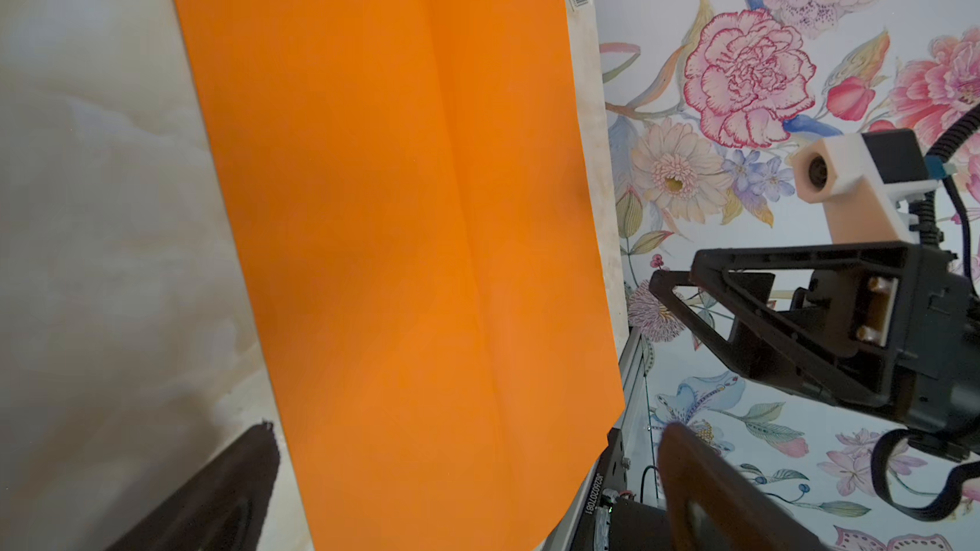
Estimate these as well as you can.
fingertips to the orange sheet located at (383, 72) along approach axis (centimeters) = 10
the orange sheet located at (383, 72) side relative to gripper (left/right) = left
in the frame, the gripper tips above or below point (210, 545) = above
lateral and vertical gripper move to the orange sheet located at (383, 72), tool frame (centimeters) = 3 to the left, then 7 up
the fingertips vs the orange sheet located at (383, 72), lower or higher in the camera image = lower
